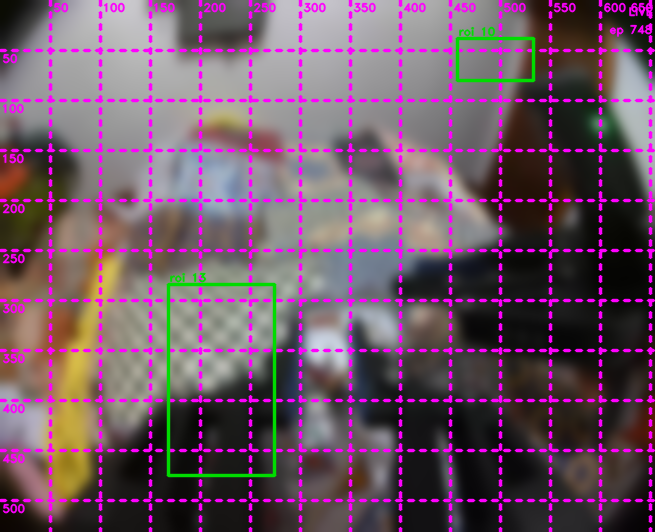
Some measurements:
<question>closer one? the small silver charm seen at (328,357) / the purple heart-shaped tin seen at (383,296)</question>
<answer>Pretty sure it's the small silver charm.</answer>
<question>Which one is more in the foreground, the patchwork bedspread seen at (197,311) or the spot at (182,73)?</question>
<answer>The patchwork bedspread seen at (197,311), it seems.</answer>
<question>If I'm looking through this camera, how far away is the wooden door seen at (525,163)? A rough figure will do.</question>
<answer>The wooden door seen at (525,163) sits about 135 cm away.</answer>
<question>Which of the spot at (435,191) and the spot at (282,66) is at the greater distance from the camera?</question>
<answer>That's the spot at (282,66).</answer>
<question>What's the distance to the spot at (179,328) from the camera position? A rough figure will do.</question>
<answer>20 cm or so.</answer>
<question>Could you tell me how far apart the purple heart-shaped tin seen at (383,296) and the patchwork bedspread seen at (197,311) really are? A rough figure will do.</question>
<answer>Around 18 cm, point to point.</answer>
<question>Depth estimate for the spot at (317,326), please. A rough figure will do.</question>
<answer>That's 21 cm.</answer>
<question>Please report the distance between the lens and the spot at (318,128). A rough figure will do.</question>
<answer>Estimated at 126 cm.</answer>
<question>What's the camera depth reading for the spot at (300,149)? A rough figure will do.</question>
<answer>Looks like 63 cm.</answer>
